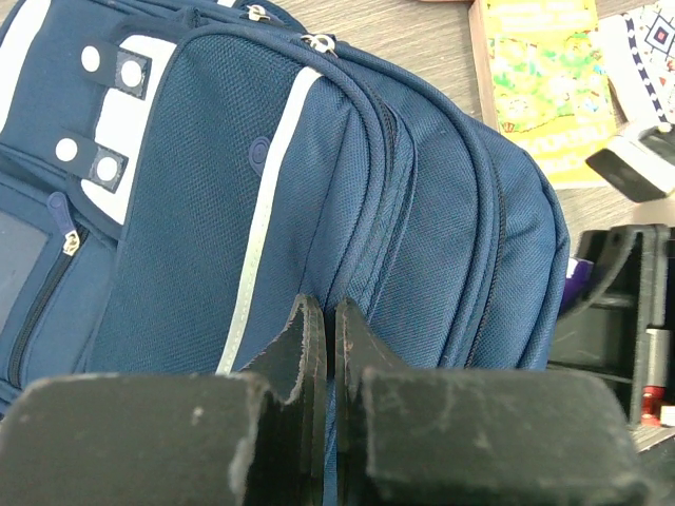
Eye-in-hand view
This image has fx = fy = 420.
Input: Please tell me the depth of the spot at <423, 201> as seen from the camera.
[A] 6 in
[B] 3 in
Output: A
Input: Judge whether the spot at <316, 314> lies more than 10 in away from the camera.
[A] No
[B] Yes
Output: A
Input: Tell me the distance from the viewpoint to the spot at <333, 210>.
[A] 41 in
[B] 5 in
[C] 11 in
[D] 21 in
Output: B
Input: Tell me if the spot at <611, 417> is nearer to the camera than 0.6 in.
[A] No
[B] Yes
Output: A
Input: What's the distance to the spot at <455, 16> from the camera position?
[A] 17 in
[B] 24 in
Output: A
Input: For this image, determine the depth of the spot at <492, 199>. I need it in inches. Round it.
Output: 6 in
